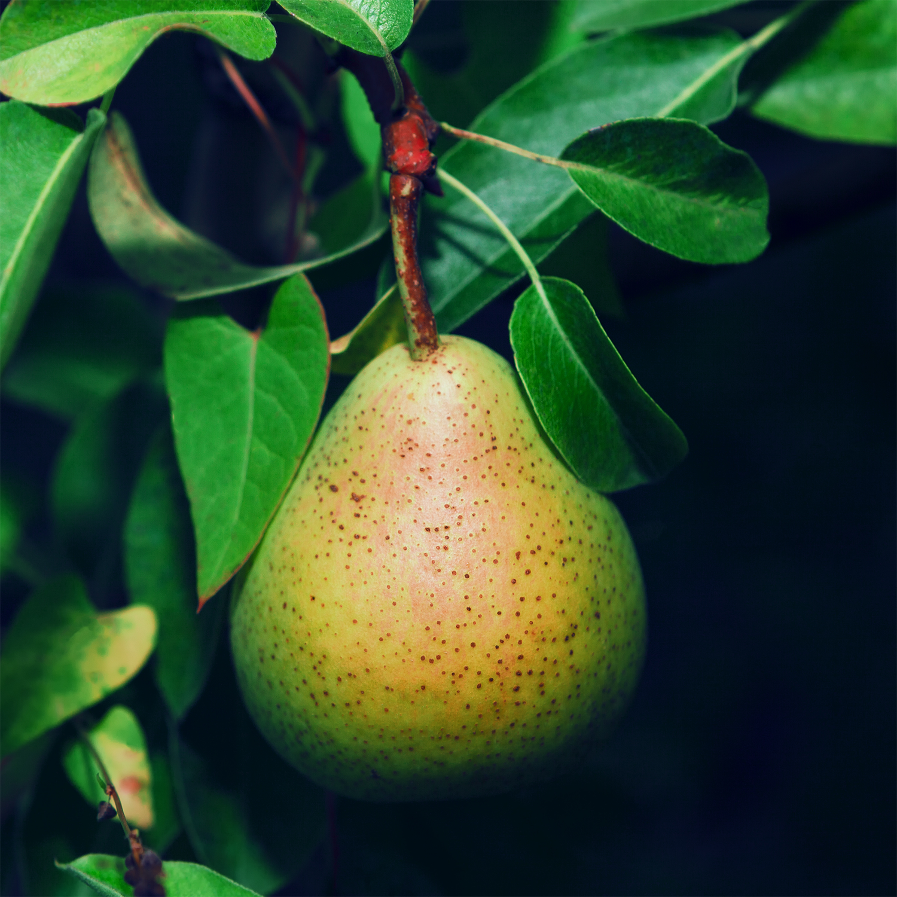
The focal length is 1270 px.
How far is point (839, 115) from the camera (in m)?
0.280
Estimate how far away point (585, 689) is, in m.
0.235
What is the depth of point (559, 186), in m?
0.252
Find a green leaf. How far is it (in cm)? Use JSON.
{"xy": [243, 417], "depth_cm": 24.3}
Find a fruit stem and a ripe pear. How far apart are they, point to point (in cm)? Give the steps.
Fruit stem: pixel (411, 265), depth: about 22.7 cm
Ripe pear: pixel (436, 591), depth: about 22.3 cm
Difference in the image plane: about 5.8 cm
Depth difference = 22.7 - 22.3 = 0.4 cm
Straight-line distance = sqrt(difference in the image plane^2 + depth difference^2) = sqrt(5.8^2 + 0.4^2) = 5.8 cm
